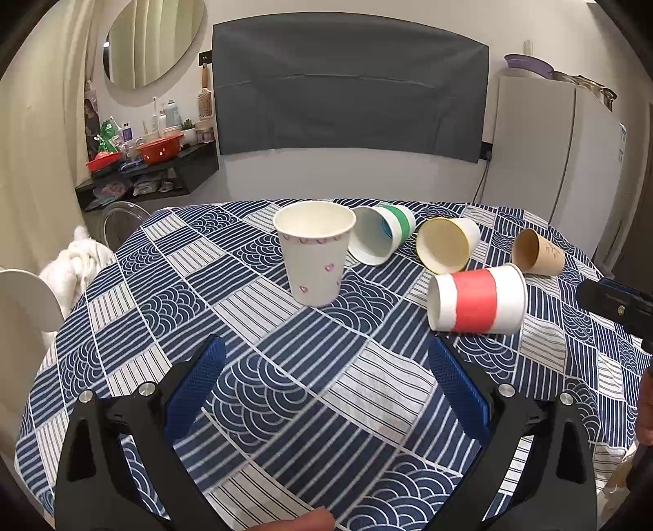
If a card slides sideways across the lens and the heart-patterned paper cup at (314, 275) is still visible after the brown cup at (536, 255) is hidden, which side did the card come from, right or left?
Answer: Right.
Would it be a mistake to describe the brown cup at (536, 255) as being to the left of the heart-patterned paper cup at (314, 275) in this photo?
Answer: Yes.
